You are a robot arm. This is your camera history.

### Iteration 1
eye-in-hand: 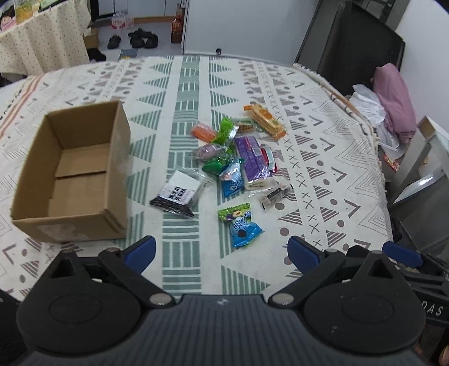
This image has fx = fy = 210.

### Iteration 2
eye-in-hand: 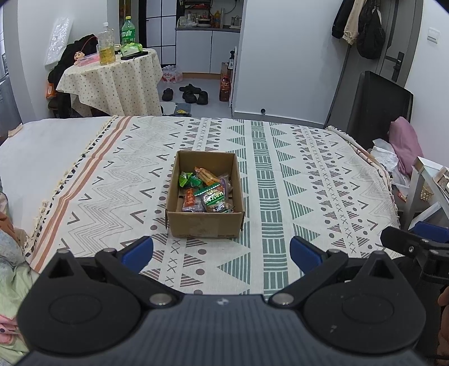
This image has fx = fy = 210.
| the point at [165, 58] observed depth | 276.7 cm |
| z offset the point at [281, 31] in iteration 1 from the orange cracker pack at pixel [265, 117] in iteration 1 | 78.2 cm |
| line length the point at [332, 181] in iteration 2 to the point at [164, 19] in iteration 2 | 322.7 cm |
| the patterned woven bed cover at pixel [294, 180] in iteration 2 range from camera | 61.5 cm |
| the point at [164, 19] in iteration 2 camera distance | 229.2 cm |
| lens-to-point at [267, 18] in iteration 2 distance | 116.3 cm |
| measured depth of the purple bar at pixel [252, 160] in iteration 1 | 34.7 cm |
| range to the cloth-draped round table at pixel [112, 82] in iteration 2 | 79.6 cm |
